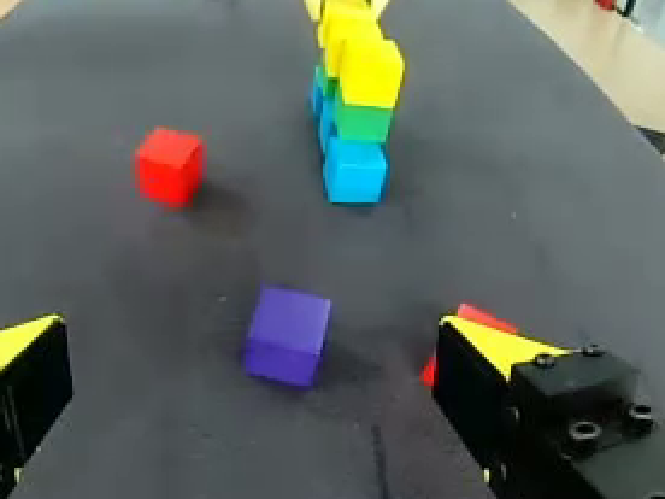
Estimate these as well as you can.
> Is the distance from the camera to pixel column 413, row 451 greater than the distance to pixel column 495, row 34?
Nope.
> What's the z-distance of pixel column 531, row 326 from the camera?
Approximately 25.6cm.
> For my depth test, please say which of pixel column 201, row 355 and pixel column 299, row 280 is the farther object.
Pixel column 299, row 280.
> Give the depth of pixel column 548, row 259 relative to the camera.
Approximately 29.2cm.
